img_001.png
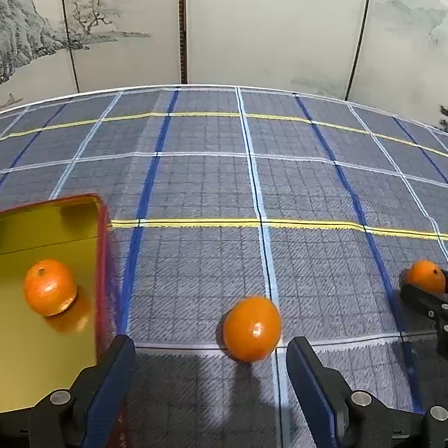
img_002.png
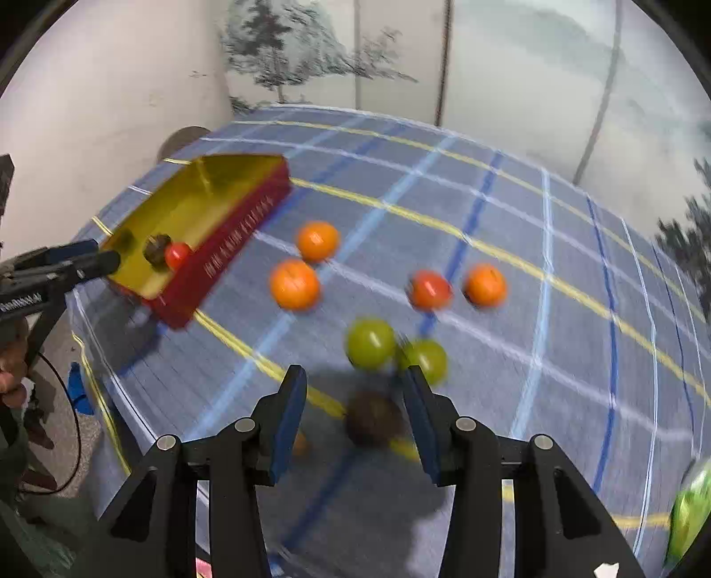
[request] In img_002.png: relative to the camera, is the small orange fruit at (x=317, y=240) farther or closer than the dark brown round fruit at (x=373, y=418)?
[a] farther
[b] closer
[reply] [a] farther
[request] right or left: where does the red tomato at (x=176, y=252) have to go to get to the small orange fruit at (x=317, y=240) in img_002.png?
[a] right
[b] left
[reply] [a] right
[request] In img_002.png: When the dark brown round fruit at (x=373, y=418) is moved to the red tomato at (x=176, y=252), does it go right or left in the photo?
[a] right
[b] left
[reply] [b] left
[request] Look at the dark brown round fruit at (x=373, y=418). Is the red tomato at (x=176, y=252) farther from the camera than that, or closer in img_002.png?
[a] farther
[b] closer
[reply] [a] farther
